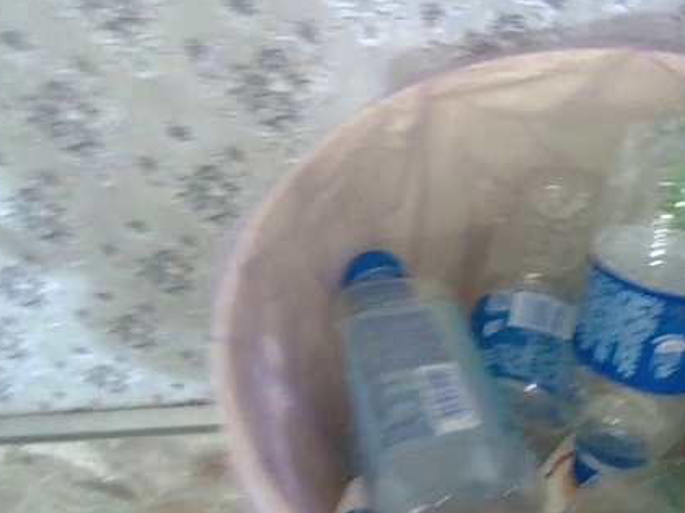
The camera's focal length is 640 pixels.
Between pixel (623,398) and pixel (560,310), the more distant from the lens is pixel (560,310).
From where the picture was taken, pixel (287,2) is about 30.4 cm away.
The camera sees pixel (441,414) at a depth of 22.0 cm.
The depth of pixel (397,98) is 30.1 cm.
